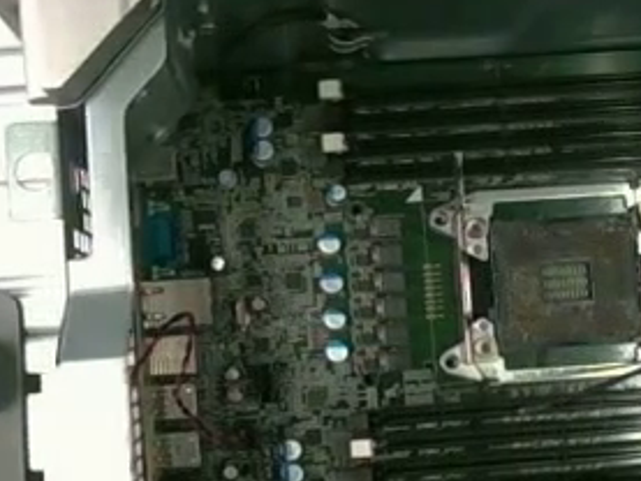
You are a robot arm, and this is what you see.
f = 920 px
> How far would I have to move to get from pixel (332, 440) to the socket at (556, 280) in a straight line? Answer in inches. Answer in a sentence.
The distance from pixel (332, 440) to the socket at (556, 280) is 4.2 in.
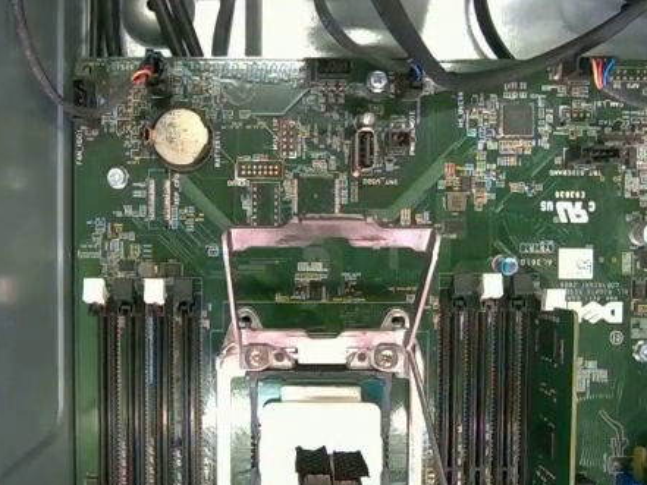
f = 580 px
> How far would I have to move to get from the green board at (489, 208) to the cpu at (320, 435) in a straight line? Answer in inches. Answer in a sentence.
The distance from the green board at (489, 208) to the cpu at (320, 435) is 4.1 in.
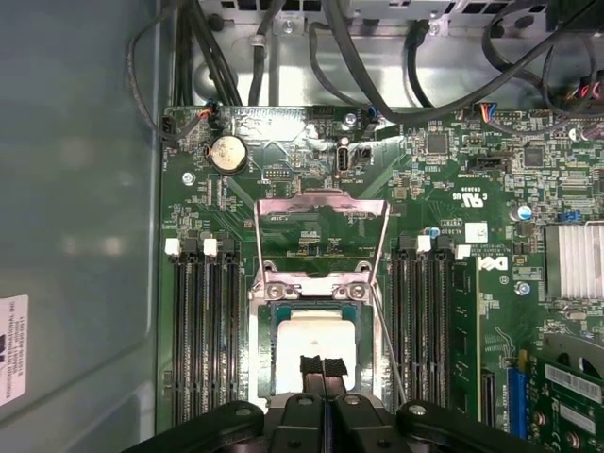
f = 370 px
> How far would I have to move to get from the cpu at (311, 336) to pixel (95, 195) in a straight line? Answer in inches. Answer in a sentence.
The distance from the cpu at (311, 336) to pixel (95, 195) is 5.1 in.
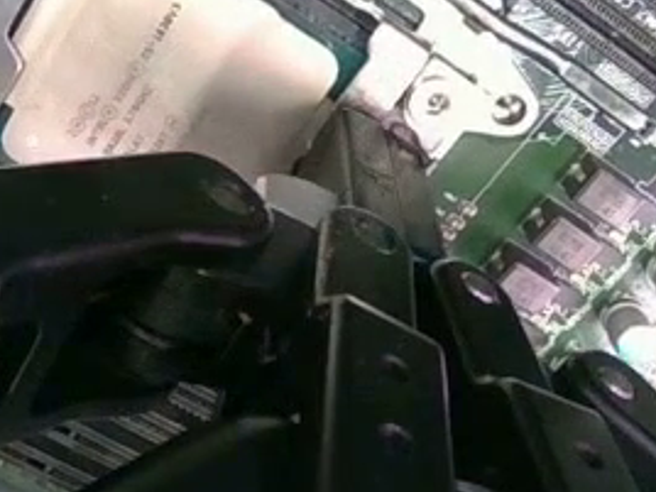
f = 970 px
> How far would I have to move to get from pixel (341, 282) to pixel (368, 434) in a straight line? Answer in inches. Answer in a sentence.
The distance from pixel (341, 282) to pixel (368, 434) is 1.2 in.
